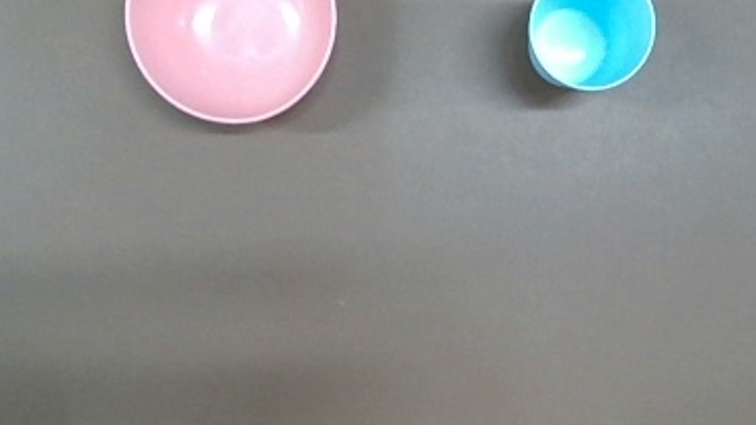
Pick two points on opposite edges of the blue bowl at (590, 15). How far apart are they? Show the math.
Physical size ≈ 8.2 cm
Opposite edges: (528, 26), (654, 26)
Apparent size = 654 − 528 = 126 px
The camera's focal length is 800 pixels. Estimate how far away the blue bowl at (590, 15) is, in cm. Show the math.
Depth = focal length × physical size / apparent size = 800 × 8.2 / 126 = 52.1 cm
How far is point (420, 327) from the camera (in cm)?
57.7
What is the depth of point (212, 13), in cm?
53.9
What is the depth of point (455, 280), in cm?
57.4
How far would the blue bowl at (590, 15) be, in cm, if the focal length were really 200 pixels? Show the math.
Depth = focal length × physical size / apparent size = 200 × 8.2 / 126 = 13.0 cm
